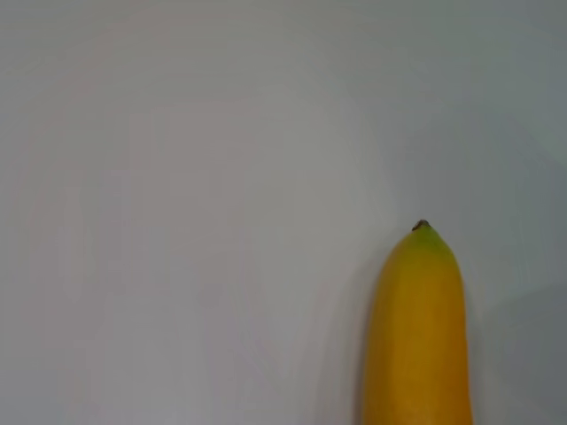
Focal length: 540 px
From the camera, how far is the surface at 23,334? Reply in plain English.
Answer:
Estimated at 20.3cm.
What's the spatial distance between the surface at 50,156 and the surface at 471,287? Reply in plain English.
Answer:
That's roughly 20.0cm.
Find the depth of the surface at 50,156. Reply in plain English.
Answer:
The depth is 25.4cm.
Next, the distance between the surface at 440,37 and the surface at 164,135. Reply in plain English.
Answer:
My estimate is 19.2cm.
Could you check if the surface at 239,296 is closer to the camera than 10cm? Return a boolean.
Answer:
false
